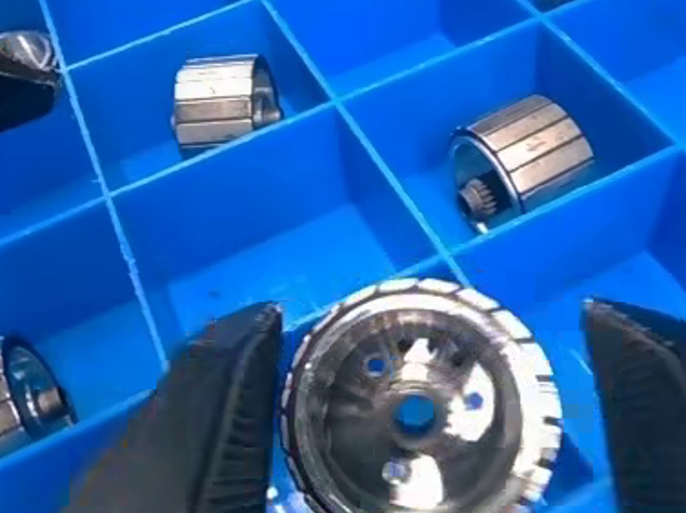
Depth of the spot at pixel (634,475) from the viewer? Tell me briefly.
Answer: From the viewpoint of this photo, the spot at pixel (634,475) is 3.5 inches away.
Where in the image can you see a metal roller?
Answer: (415,413)
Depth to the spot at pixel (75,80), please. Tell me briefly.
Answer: The distance between the lens and the spot at pixel (75,80) is 7.2 inches.
